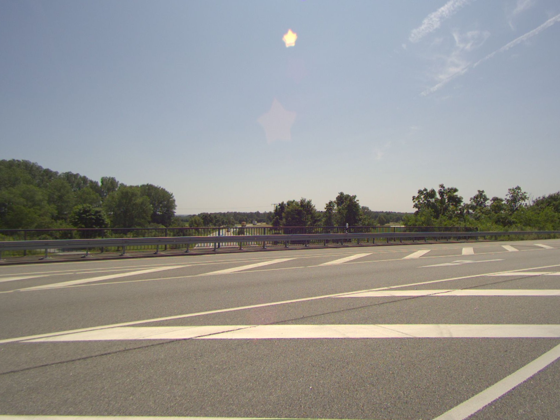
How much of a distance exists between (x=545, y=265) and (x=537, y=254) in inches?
153

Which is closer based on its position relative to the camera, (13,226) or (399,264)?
(399,264)

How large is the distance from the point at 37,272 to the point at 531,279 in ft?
40.5

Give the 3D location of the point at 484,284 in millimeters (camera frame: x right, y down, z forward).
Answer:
(4398, 1523, 7336)

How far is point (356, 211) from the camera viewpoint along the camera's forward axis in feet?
173

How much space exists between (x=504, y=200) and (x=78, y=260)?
159 ft

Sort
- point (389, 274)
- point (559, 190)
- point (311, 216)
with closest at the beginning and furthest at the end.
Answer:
point (389, 274) < point (311, 216) < point (559, 190)

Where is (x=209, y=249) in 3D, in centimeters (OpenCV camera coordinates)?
(-317, 170, 1549)

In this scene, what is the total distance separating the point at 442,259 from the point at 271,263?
6040 mm

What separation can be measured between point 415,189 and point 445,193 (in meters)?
4.36

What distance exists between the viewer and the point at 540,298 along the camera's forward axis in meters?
6.16

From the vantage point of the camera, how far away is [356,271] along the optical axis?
925 cm

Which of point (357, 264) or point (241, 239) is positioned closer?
point (357, 264)

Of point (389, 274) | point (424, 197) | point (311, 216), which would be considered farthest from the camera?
point (311, 216)

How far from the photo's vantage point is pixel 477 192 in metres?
49.2

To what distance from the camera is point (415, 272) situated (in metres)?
8.99

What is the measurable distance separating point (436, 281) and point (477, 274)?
161 cm

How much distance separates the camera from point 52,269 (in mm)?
9816

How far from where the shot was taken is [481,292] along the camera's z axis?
6.53 metres

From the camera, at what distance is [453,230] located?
2640cm

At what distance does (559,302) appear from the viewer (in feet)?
19.3

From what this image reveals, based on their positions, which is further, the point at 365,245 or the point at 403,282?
the point at 365,245

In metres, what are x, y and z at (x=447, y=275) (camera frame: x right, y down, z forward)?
(4.16, 1.56, 8.49)
